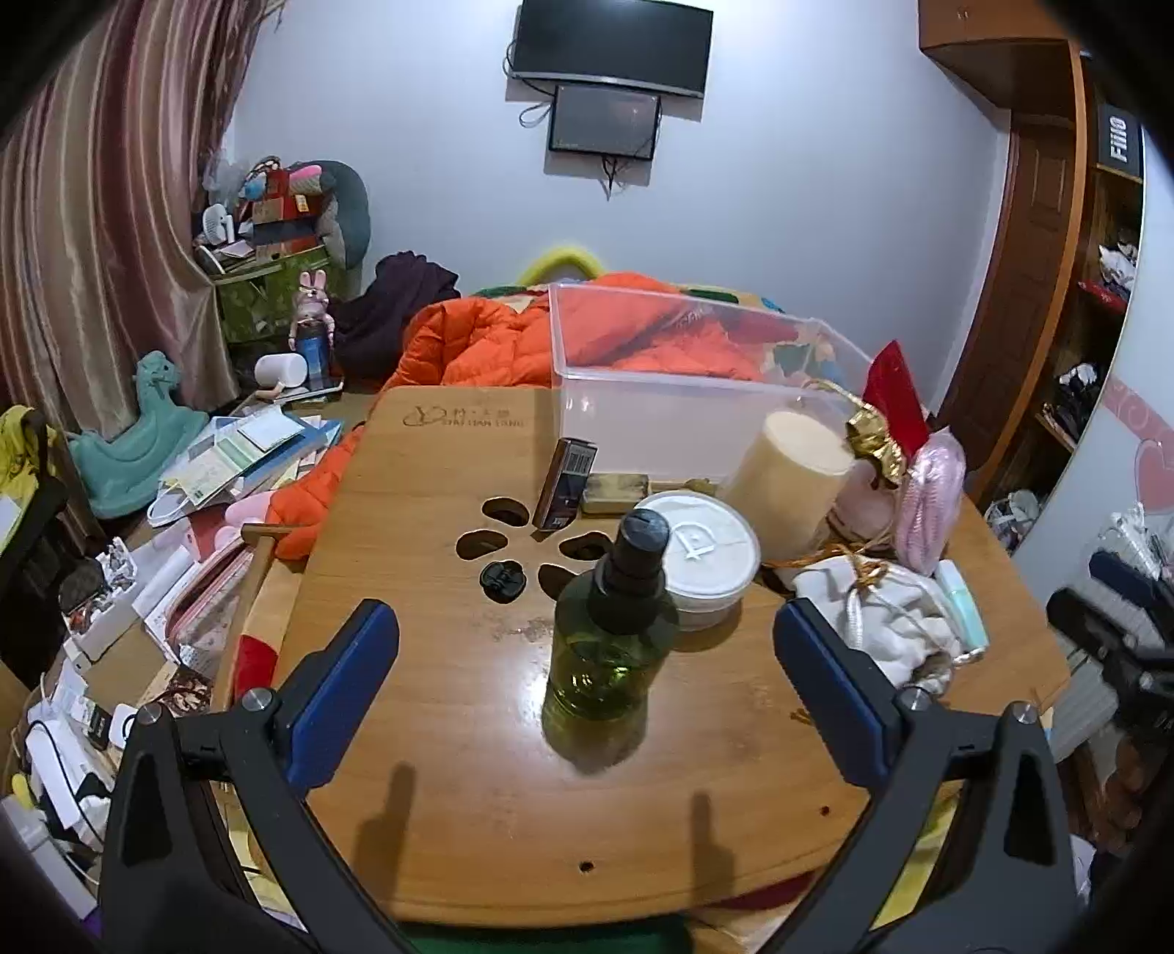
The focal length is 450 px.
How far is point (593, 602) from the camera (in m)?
0.124
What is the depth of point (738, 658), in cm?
18.5
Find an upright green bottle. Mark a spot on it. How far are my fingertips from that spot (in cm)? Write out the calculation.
Where the fingertips would meet: at (586, 591), depth ~ 13.1 cm
Upright green bottle: at (610, 646), depth ~ 12.4 cm
Ahead = object depth - fingertip depth = 12.4 - 13.1 = -0.7 cm
Right of the fingertips ~ 0.7 cm
Down from the fingertips ~ 1.5 cm
Total distance = sqrt(ahead**2 + right**2 + down**2) = sqrt((-0.7)**2 + 0.7**2 + 1.5**2) = 1.8 cm
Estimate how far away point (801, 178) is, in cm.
145.7
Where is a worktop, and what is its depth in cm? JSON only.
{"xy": [456, 734], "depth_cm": 14.6}
